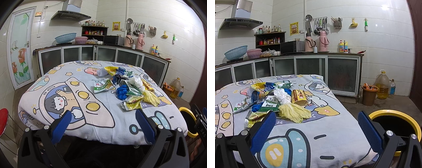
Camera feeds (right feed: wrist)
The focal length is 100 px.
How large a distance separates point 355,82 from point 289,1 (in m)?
2.59

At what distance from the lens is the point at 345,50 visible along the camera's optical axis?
1747 mm

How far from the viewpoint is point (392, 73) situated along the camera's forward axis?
5.126ft

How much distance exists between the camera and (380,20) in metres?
1.37

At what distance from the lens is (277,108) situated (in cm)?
32.2

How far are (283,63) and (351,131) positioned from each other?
1.84m

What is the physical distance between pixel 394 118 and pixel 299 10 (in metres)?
2.63

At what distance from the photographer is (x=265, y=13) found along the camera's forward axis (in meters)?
2.04

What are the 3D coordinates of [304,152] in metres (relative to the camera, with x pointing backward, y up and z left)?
(-0.184, -0.150, 0.030)

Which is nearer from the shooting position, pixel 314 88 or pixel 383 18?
pixel 314 88

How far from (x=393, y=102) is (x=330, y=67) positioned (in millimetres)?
1283

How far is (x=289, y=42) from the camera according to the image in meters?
1.90

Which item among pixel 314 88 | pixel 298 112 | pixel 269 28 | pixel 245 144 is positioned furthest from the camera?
pixel 269 28

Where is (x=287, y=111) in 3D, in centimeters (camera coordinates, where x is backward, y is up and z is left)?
(-31.2, -9.0, 10.1)

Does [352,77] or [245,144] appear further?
[352,77]

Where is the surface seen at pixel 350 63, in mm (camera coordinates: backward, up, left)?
(-1353, 281, -451)

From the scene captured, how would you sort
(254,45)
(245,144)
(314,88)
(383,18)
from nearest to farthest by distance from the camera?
(245,144) < (314,88) < (383,18) < (254,45)

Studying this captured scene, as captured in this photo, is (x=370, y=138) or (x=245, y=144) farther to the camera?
(x=370, y=138)

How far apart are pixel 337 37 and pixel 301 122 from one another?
1.88m

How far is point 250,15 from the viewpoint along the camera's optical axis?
138.5cm

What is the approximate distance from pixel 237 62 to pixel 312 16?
1.77 meters

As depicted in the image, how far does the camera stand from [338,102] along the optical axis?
0.44m

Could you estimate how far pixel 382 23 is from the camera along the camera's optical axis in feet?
4.51
